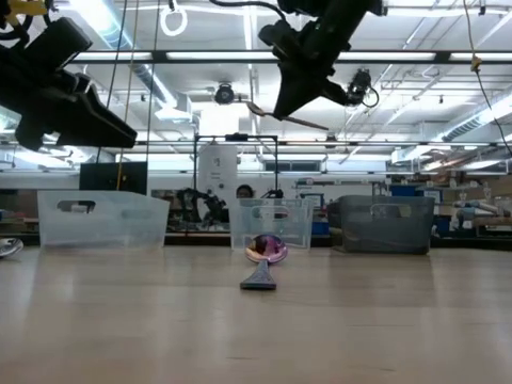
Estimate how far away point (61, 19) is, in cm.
33.5
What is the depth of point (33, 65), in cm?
33.7
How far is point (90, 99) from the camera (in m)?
0.410
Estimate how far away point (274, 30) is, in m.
0.452
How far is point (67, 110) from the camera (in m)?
0.340
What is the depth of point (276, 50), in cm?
55.4
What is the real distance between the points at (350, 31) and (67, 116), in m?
0.388
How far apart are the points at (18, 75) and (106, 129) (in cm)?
9.1
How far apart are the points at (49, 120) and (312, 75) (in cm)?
36.5
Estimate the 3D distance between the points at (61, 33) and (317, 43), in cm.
32.0
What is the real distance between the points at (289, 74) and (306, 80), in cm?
3.6
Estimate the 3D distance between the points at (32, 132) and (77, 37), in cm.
11.1
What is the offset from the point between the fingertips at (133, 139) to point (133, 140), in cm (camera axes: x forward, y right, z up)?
-2.0, 0.7, -0.4
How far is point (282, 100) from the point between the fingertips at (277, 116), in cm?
2.6
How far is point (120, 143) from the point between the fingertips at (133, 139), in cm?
2.8
